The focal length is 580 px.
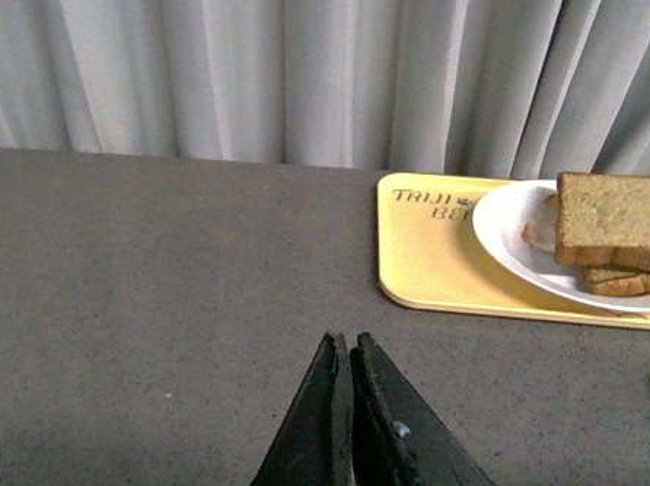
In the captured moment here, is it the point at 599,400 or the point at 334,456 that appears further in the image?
the point at 599,400

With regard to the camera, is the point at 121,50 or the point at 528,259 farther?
the point at 121,50

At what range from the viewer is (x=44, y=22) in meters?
0.62

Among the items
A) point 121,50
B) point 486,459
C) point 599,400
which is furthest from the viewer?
point 121,50

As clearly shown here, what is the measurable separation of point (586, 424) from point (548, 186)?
274 millimetres

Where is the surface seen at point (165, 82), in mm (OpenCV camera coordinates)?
(-188, -190, 671)

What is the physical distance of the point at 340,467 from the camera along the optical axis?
6.8cm

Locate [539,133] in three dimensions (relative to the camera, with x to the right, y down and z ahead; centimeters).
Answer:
(23.6, -12.1, 64.9)

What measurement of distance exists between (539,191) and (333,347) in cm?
55.0

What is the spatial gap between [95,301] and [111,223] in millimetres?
127

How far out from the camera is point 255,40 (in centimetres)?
63.9

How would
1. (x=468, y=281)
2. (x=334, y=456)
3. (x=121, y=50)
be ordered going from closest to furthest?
1. (x=334, y=456)
2. (x=468, y=281)
3. (x=121, y=50)

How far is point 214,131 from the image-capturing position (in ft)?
2.22

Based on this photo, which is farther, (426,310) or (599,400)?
(426,310)

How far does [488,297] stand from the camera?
50.4cm

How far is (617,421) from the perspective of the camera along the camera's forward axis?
405mm

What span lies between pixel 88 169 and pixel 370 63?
0.35m

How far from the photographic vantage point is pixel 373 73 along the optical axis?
651mm

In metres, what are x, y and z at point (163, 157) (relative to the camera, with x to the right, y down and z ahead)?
(-0.202, -0.107, 0.716)

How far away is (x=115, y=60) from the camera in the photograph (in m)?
0.65

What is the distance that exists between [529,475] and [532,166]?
0.40 meters

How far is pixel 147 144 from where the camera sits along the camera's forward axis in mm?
723

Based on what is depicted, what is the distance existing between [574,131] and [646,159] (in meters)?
0.11
